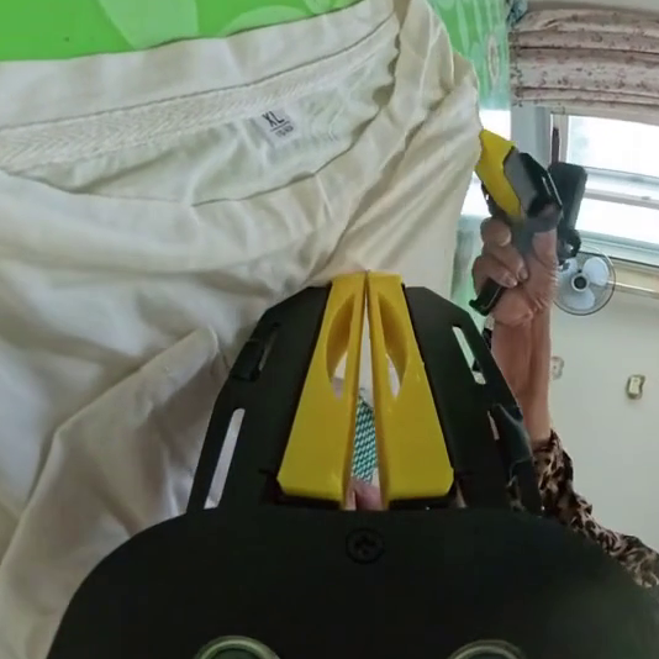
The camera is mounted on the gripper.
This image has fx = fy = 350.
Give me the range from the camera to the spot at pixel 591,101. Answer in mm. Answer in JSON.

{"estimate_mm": 1094}

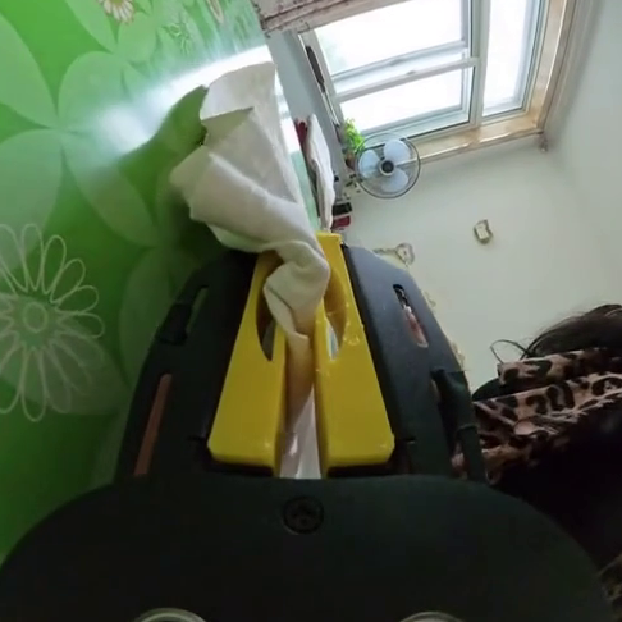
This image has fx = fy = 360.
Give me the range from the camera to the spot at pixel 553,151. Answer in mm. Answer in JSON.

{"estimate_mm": 2827}

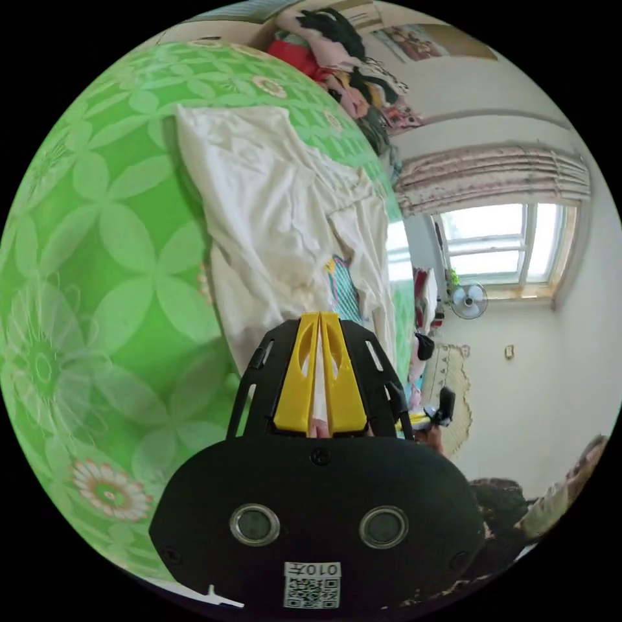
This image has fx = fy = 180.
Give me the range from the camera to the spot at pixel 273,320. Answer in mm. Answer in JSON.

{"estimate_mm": 169}

